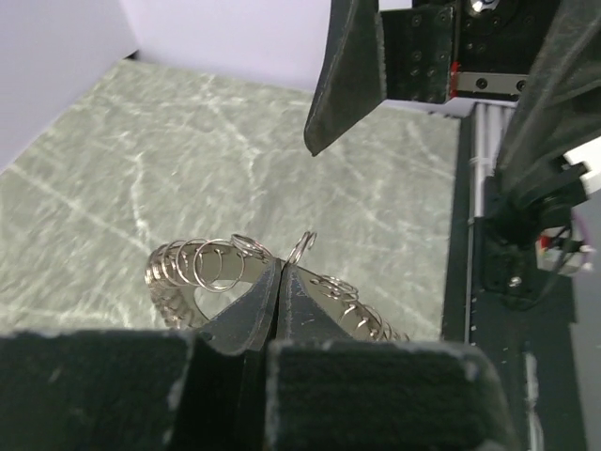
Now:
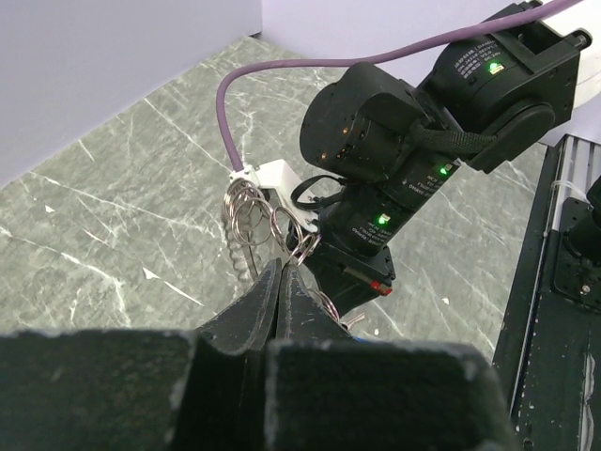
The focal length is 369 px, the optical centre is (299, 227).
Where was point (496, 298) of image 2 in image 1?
[429, 313]
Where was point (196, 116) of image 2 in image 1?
[76, 173]
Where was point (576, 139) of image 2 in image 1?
[486, 105]
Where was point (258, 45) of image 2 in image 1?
[136, 68]
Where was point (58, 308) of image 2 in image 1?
out of view
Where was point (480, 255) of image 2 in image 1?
[407, 266]
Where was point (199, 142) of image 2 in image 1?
[83, 206]
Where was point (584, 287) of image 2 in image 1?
[513, 279]
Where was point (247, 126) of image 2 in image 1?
[136, 173]
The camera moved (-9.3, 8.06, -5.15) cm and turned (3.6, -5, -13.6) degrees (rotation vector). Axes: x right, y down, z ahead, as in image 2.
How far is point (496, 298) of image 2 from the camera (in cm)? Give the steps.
Same point in image 1: (429, 313)
Lens distortion: small
Without the rotation = (429, 313) rotated by (-3.6, 5, 13.6) degrees = (441, 375)
Parallax in y = 375 - 298 = 77 px
Pixels from centre = 375 - 227 = 148 px
Depth = (focal length · move down - pixels from centre · move ahead) / parallax = (369 · 8.06 - 148 · (-5.15)) / 77 = (2974.14 - (-762.2)) / 77 = 3736.34 / 77 = 48.5 cm
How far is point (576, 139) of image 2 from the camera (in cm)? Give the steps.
Same point in image 1: (486, 105)
Lens distortion: small
Without the rotation = (486, 105) rotated by (-3.6, 5, 13.6) degrees = (547, 177)
Parallax in y = 177 - 139 = 38 px
Pixels from centre = 177 - 227 = -50 px
Depth = (focal length · move down - pixels from centre · move ahead) / parallax = (369 · 8.06 - (-50) · (-5.15)) / 38 = (2974.14 - 257.5) / 38 = 2716.64 / 38 = 71.5 cm
